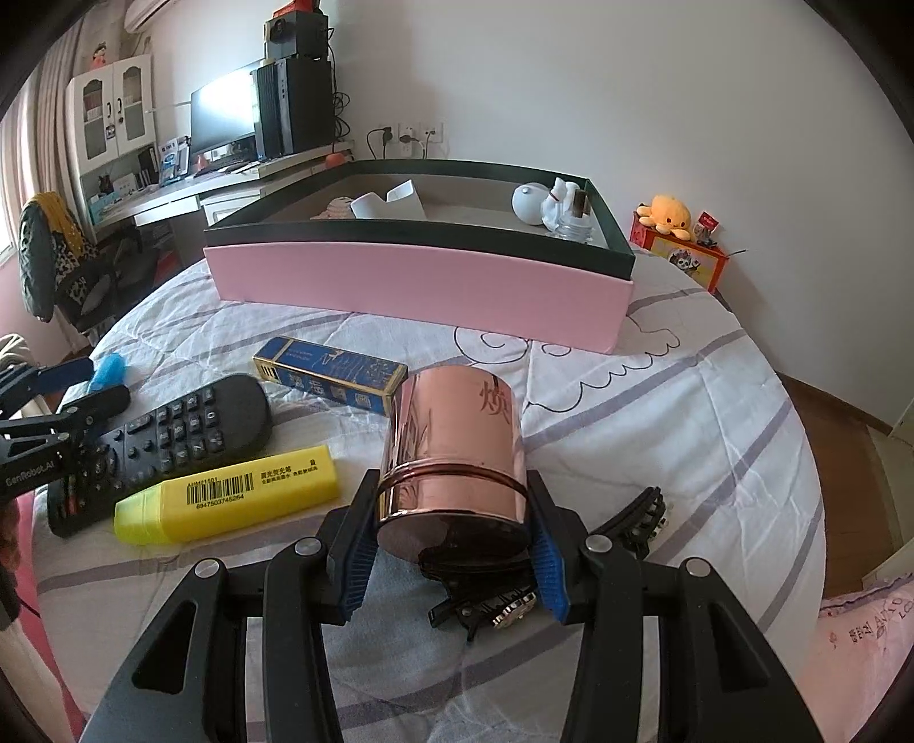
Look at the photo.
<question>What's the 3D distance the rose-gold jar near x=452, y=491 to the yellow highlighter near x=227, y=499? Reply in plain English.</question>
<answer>As the crow flies, the rose-gold jar near x=452, y=491 to the yellow highlighter near x=227, y=499 is 83 millimeters.</answer>
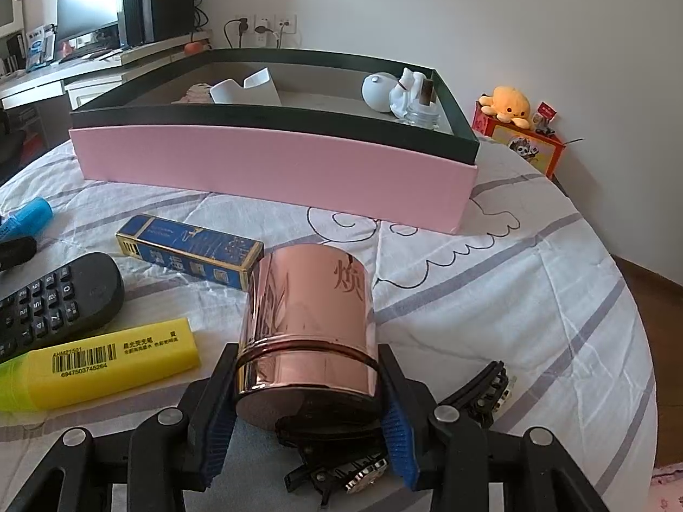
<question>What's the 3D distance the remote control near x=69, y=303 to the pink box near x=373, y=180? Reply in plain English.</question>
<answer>As the crow flies, the remote control near x=69, y=303 to the pink box near x=373, y=180 is 162 millimeters.</answer>
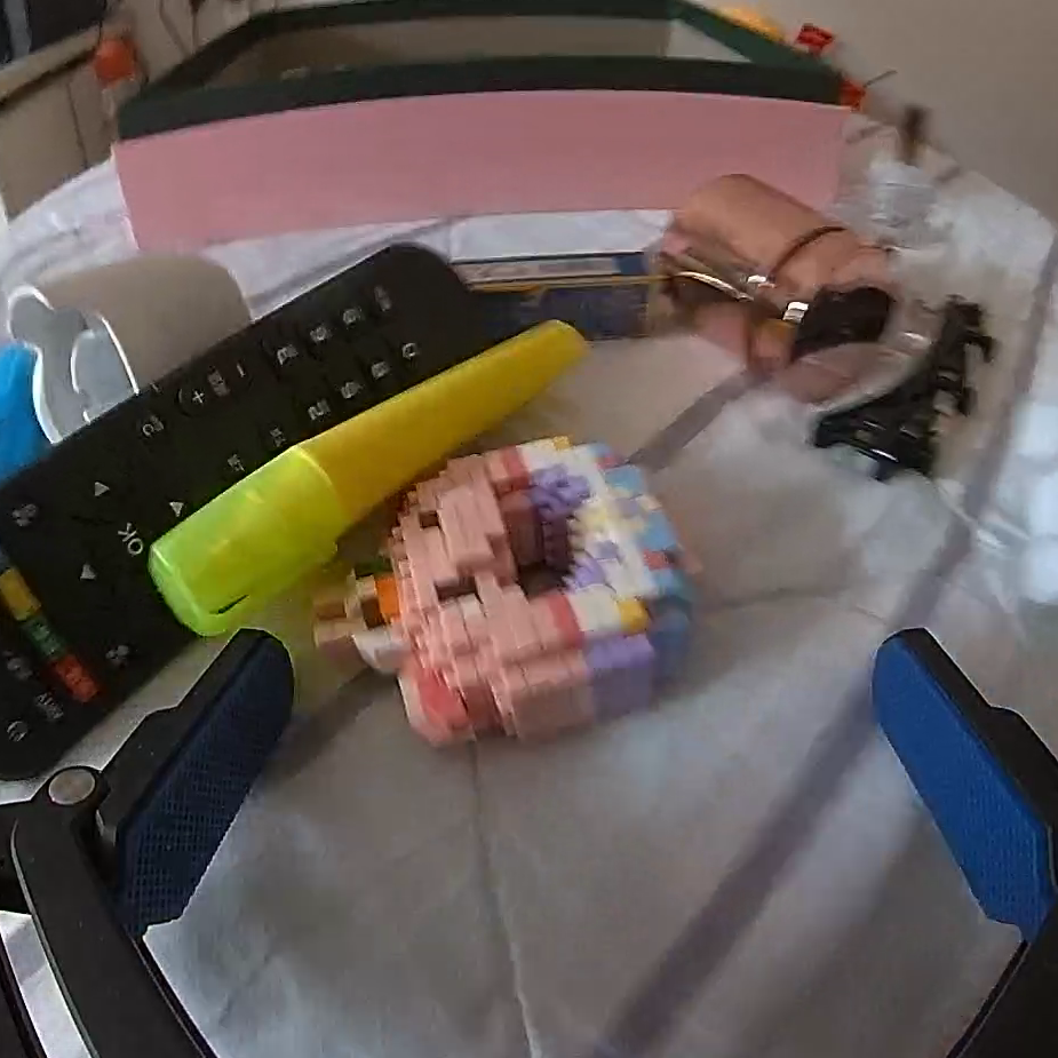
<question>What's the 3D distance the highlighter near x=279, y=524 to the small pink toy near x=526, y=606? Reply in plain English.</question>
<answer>As the crow flies, the highlighter near x=279, y=524 to the small pink toy near x=526, y=606 is 41 millimeters.</answer>
